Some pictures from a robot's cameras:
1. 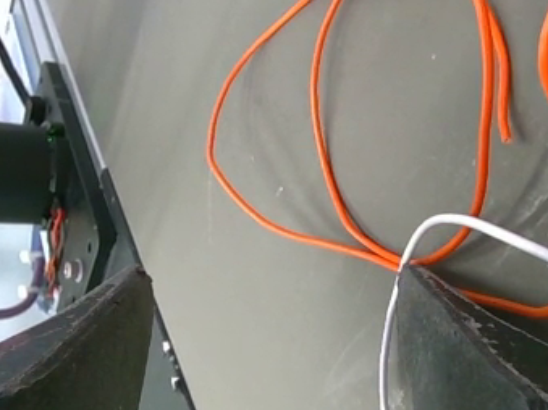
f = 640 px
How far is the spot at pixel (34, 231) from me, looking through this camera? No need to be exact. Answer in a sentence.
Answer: The camera is 486 mm from the spot at pixel (34, 231).
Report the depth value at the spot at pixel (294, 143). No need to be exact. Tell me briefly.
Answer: Maybe 197 mm.
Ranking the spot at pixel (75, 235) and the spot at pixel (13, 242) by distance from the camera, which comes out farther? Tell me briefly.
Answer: Looks like the spot at pixel (13, 242).
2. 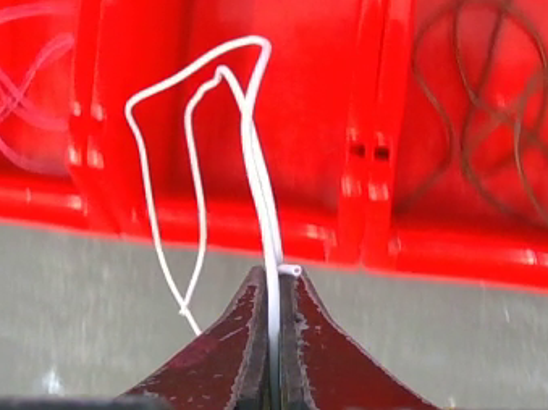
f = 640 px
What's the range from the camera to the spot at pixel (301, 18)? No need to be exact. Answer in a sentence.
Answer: That's 329 mm.
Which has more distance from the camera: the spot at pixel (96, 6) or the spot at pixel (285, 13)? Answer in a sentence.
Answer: The spot at pixel (285, 13) is the farther one.
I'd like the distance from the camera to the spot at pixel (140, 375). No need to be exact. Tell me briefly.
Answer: 362 mm.
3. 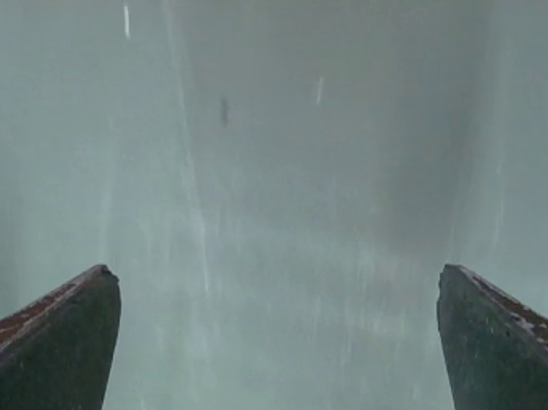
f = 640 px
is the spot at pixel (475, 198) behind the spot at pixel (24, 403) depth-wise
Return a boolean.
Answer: True
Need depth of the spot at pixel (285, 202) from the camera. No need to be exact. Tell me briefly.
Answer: Around 312 mm.
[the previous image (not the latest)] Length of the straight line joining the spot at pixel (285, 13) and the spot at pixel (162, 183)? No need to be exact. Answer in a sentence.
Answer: It's about 110 mm.
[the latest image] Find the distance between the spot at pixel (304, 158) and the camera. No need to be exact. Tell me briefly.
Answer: Around 307 mm.
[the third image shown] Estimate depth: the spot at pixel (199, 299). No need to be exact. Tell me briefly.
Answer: About 335 mm.
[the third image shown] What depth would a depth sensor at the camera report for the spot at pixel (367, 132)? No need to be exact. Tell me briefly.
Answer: 294 mm from the camera.
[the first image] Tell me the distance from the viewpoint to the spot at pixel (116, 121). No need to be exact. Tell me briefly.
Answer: Looks like 346 mm.
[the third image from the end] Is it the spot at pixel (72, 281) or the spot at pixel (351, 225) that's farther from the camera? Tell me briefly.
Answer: The spot at pixel (72, 281), by depth.
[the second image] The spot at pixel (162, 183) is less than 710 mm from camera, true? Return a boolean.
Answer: True
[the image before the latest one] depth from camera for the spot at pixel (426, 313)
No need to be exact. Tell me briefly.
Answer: Maybe 329 mm.
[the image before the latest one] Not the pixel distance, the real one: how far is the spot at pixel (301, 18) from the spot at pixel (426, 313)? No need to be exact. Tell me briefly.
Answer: Best guess: 167 mm.
